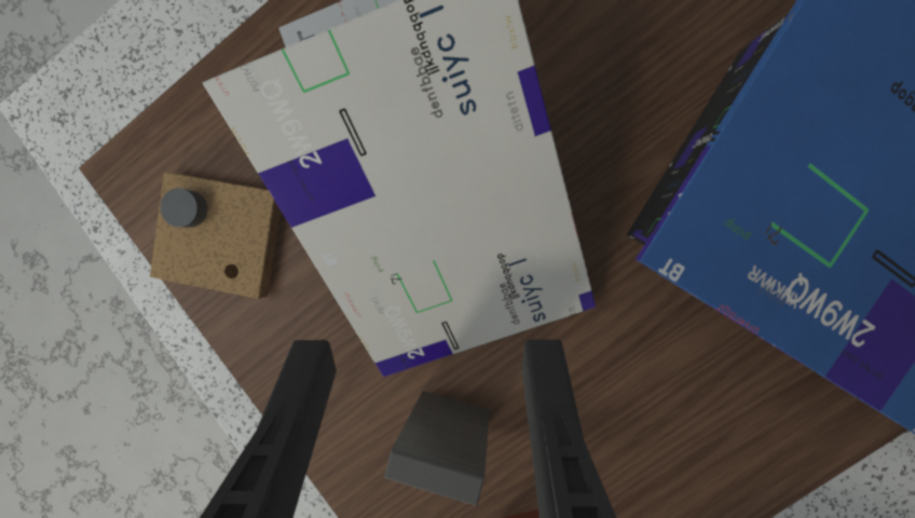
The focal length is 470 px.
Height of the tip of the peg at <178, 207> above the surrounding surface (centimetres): 1.0 centimeters
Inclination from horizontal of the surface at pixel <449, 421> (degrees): 90°
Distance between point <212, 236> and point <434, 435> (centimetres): 16.9 centimeters
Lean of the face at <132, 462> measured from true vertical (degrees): 90°
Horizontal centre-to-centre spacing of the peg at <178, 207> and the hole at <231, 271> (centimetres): 4.4 centimeters
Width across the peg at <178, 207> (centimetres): 2.2 centimeters
